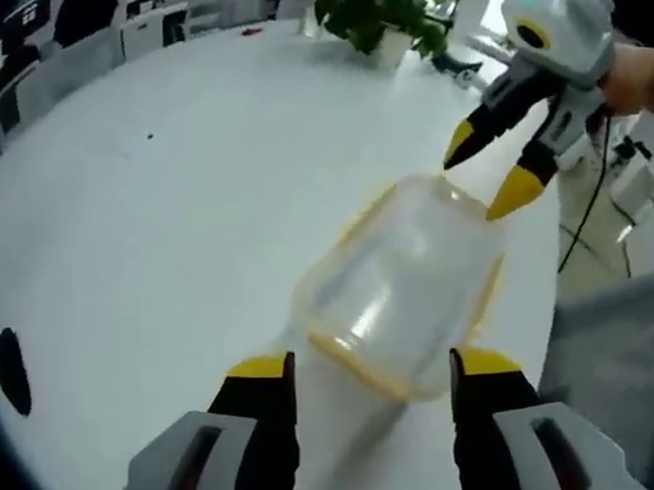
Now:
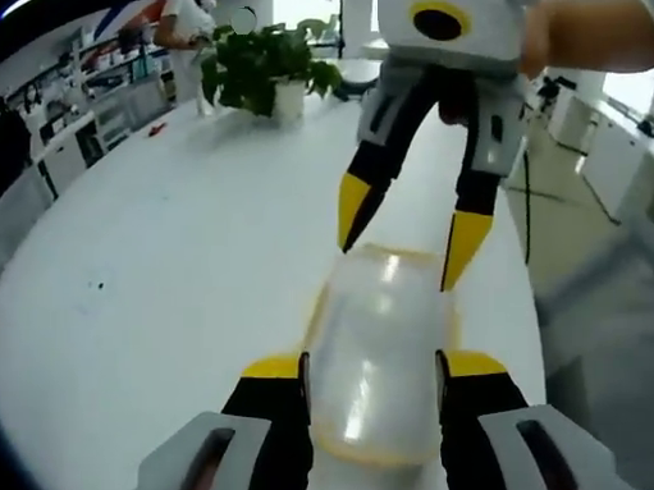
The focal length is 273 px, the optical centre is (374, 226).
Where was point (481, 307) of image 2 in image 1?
[509, 287]
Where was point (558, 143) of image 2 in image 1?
[614, 204]
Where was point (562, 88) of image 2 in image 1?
[638, 153]
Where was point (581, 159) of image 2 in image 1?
[629, 227]
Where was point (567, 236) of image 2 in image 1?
[588, 291]
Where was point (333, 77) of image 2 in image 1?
[438, 45]
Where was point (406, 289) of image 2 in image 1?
[449, 240]
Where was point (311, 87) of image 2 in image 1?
[416, 45]
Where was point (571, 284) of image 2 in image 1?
[593, 305]
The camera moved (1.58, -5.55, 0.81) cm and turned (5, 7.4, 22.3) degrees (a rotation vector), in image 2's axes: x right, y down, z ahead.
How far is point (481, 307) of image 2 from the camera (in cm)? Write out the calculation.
Match in image 1: (509, 287)
Lens distortion: too large to triangulate
Depth ≈ 28.4 cm
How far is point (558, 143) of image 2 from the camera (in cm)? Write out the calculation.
Match in image 1: (614, 204)
Lens distortion: too large to triangulate
Depth ≈ 288.7 cm
